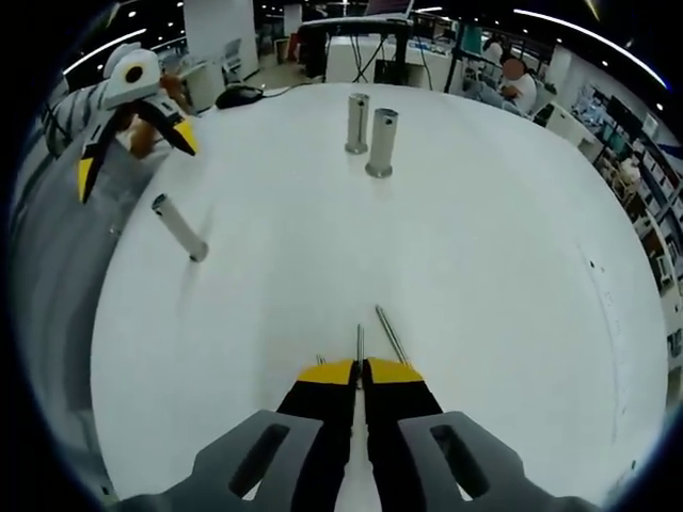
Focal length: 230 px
<question>What's the z-distance of pixel (406, 333) from the camera?</question>
<answer>13.2 centimeters.</answer>
<question>What's the z-distance of pixel (498, 262) from the camera?</question>
<answer>16.2 centimeters.</answer>
<question>What's the z-distance of pixel (193, 269) from the camera?</question>
<answer>14.9 centimeters.</answer>
<question>What's the z-distance of pixel (529, 290) from the camera?</question>
<answer>14.9 centimeters.</answer>
<question>What's the z-distance of pixel (450, 338) from the camera?</question>
<answer>13.1 centimeters.</answer>
<question>What's the z-distance of pixel (273, 262) from the camera?</question>
<answer>15.4 centimeters.</answer>
<question>I need to know: is pixel (475, 326) over 10 centimeters from the camera? Yes or no?</question>
<answer>Yes.</answer>
